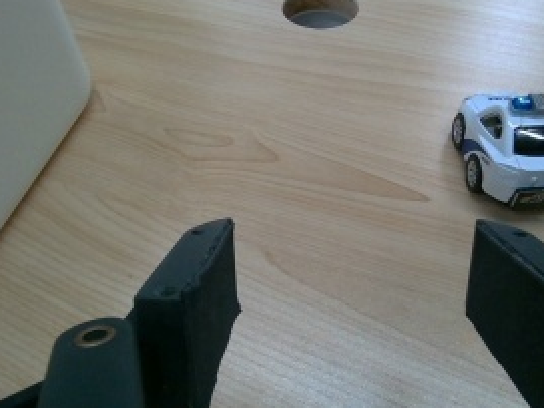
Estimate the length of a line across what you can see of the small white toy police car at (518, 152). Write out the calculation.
Actual span: about 4.3 cm
Edge pixels: (518, 97), (518, 208)
Apparent span = 208 - 97 = 111 px
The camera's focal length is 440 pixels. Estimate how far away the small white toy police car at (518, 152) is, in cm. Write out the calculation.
Depth = focal length * actual span / apparent span = 440 * 4.3 / 111 = 17.0 cm
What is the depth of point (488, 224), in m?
0.10
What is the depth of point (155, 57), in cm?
25.4
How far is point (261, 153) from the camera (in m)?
0.21
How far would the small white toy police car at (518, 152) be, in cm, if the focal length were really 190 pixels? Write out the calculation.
Depth = focal length * actual span / apparent span = 190 * 4.3 / 111 = 7.4 cm
